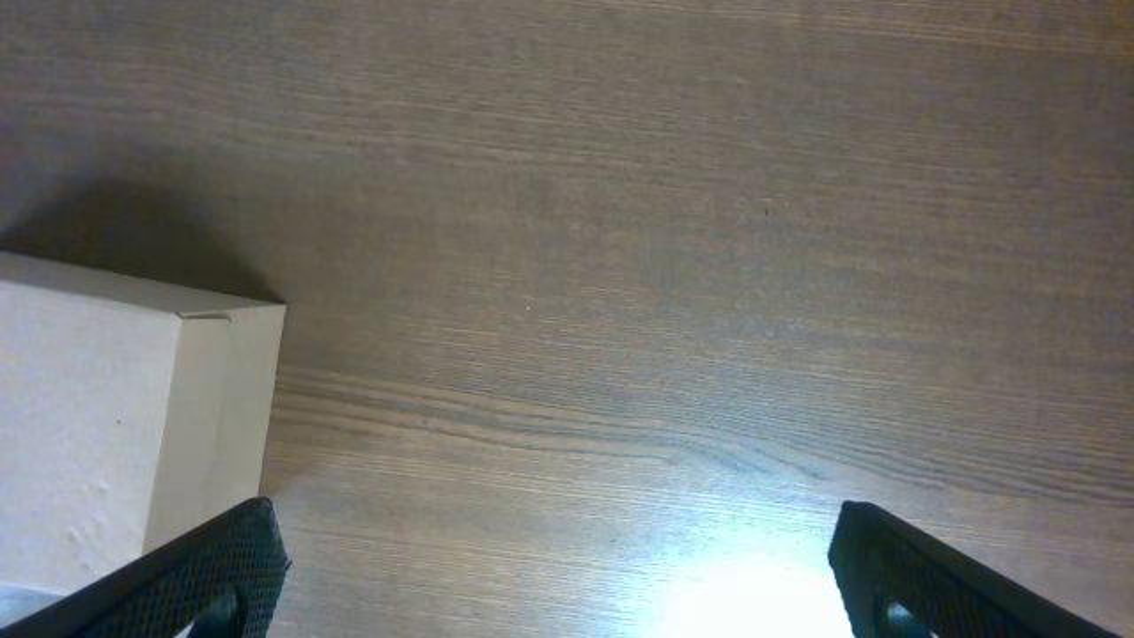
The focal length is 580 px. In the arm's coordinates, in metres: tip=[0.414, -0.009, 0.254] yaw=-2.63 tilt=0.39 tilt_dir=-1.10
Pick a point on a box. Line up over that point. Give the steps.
Box: pixel (139, 357)
Where the gripper would land: (557, 355)
Error right in the image: about -0.188 m
Error up in the image: about 0.009 m
Image right, in the arm's axes = (cos(yaw), sin(yaw)) = (cos(-2.63), sin(-2.63)) = (-0.872, -0.490)
Image up, in the arm's axes = (-sin(yaw), cos(yaw)) = (0.490, -0.872)
Move = error right * image right + error up * image up = -0.188 * (-0.872, -0.490) + 0.009 * (0.490, -0.872) = (0.168, 0.084) m
Goal = tip + move = (0.414, -0.009) + (0.168, 0.084) = (0.582, 0.075) m
Distance to move = sqrt(0.168^2 + 0.084^2) = 0.188 m
Lined up to begin with (within 0.02 m)? 0.188 >= 0.02, so no
